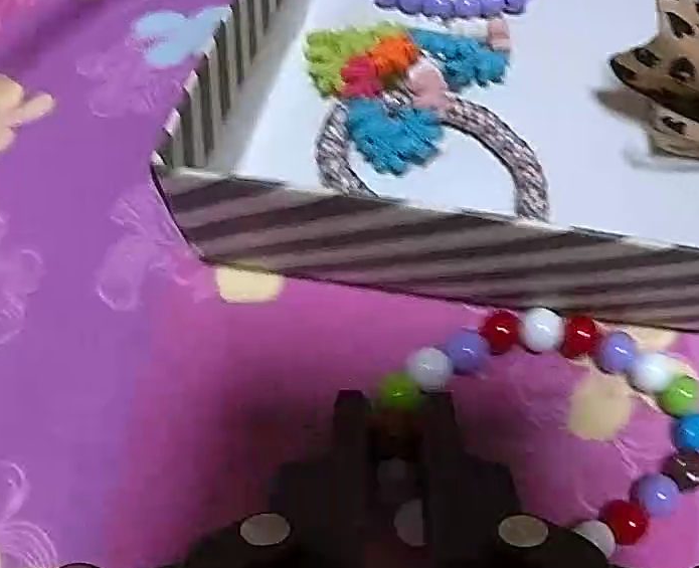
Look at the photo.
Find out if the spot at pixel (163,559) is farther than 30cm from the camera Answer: nope
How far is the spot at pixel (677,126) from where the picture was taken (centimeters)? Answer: 15.0cm
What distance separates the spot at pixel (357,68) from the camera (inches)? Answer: 6.2in
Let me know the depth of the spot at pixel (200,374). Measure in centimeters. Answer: 13.8cm
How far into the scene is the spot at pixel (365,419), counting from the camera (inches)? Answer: 4.4in
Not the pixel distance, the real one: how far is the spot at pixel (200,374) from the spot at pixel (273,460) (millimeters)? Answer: 26mm
